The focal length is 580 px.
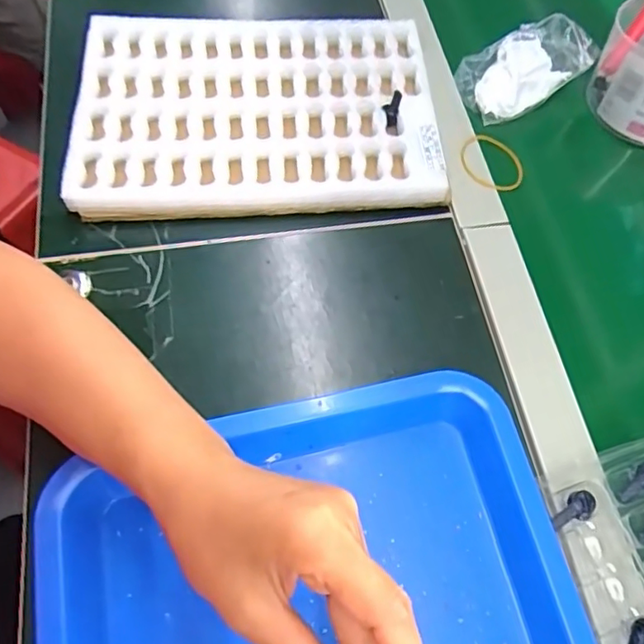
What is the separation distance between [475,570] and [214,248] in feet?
0.91

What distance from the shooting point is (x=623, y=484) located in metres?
0.33

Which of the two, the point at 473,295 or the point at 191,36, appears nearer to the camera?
the point at 473,295

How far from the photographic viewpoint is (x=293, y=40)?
49.7 cm

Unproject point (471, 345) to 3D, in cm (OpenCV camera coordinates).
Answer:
(10.4, 1.6, 39.5)

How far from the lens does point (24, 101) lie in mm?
1321

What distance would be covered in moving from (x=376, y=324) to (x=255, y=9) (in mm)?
344

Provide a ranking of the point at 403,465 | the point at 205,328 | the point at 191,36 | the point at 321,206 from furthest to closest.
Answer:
the point at 191,36, the point at 321,206, the point at 205,328, the point at 403,465

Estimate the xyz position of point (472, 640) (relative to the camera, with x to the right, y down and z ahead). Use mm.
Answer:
(83, 173, 306)

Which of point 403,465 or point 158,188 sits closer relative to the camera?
point 403,465

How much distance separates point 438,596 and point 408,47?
0.42 m

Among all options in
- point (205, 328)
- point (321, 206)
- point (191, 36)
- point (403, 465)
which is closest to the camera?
point (403, 465)

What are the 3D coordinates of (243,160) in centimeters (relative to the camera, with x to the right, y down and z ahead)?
(-5.7, -12.0, 44.4)

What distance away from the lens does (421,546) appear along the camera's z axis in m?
0.33

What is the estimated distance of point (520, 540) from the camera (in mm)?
319

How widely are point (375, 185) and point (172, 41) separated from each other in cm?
21.6

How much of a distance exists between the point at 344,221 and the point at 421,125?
0.10 m

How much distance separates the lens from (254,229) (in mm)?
433

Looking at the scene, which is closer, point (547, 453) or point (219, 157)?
point (547, 453)

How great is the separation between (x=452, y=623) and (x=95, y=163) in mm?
383

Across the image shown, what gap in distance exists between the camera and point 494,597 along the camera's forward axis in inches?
12.34

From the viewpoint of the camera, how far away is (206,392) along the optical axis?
373mm

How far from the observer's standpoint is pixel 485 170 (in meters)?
0.47
